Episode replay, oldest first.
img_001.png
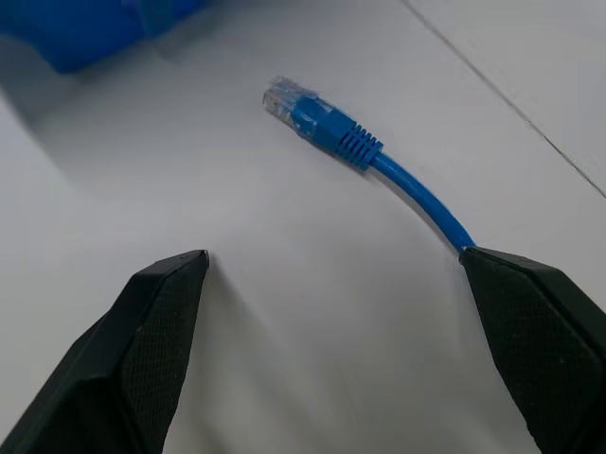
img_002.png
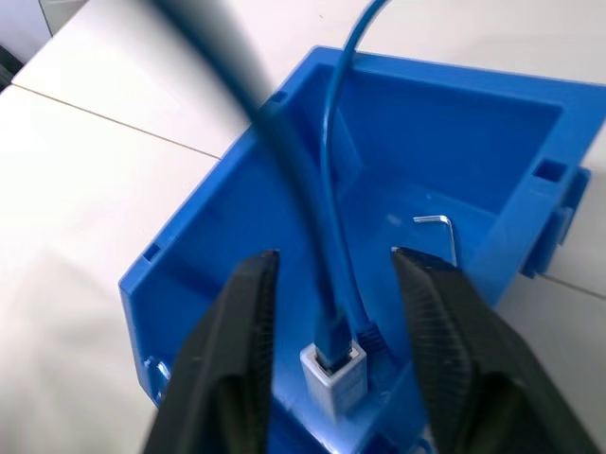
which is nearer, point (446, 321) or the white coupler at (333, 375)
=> Point (446, 321)
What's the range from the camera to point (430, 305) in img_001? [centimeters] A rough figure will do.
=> 10 centimetres
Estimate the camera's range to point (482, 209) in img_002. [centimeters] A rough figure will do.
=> 19 centimetres
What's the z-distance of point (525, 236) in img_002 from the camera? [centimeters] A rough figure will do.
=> 11 centimetres
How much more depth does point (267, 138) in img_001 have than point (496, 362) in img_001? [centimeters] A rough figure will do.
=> 3 centimetres
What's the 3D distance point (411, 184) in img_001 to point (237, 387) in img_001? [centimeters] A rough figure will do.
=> 7 centimetres
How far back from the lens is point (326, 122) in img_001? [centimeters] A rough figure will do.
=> 11 centimetres
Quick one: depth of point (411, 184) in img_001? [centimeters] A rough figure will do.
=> 11 centimetres
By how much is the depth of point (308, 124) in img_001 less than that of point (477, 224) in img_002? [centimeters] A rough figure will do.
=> 8 centimetres
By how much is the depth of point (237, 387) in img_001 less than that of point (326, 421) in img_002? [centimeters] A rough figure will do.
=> 7 centimetres
